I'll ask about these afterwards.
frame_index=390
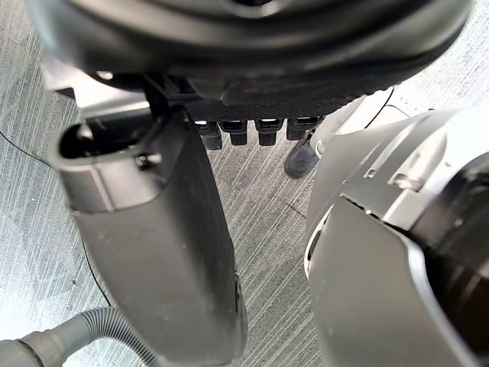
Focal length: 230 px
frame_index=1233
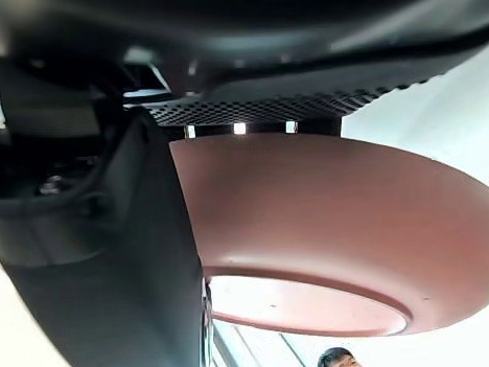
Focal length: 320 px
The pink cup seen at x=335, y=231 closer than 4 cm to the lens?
No.
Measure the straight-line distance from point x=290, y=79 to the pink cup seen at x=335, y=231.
4.8 cm.
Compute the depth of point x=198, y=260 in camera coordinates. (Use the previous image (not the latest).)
5.5 cm.
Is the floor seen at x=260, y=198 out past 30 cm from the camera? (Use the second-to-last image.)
Yes.
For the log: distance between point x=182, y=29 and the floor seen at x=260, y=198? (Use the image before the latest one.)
61.1 cm.
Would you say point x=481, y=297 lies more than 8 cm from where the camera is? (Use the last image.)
Yes.
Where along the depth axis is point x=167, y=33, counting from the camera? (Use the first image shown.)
3.9 cm.
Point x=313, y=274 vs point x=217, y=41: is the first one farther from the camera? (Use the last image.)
Yes.
